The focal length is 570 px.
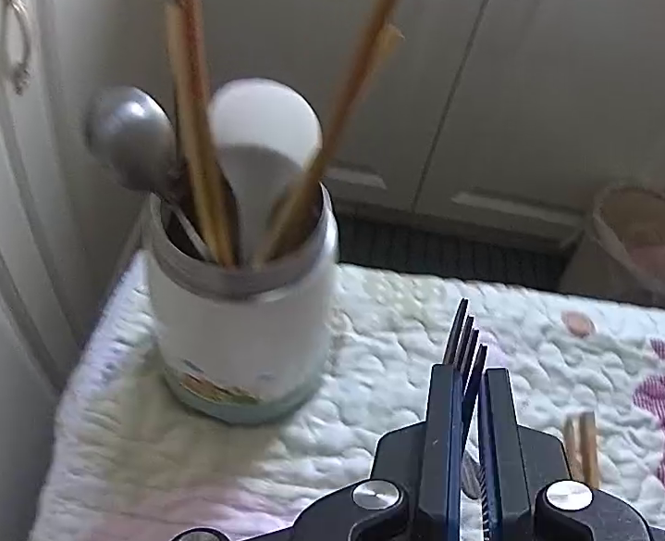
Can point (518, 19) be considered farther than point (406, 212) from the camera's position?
No

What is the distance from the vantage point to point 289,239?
0.272m

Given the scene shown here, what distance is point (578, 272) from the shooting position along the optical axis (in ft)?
3.050

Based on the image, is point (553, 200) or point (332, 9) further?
point (553, 200)

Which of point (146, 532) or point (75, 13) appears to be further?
point (75, 13)

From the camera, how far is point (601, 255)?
84.3 cm

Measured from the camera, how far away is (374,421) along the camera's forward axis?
0.327m

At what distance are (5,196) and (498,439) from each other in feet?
1.652

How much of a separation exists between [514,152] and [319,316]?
75.9 centimetres

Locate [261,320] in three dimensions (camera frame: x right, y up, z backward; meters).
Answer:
(-0.032, -0.021, -0.249)

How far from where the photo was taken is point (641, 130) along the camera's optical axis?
0.846 metres

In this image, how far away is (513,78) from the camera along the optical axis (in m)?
0.818

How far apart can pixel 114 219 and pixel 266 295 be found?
0.610 metres

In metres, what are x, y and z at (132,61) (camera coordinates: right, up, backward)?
(-0.279, 0.269, -0.697)

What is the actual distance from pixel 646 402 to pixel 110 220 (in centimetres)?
69.3

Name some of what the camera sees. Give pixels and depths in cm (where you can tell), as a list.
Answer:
- white utensil cup (240,330): 25.1 cm
- quilted table mat (306,433): 31.9 cm
- small waste bin (657,247): 92.8 cm
- metal fork (466,340)

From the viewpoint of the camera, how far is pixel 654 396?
0.354 metres

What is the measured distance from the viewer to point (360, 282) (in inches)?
15.40
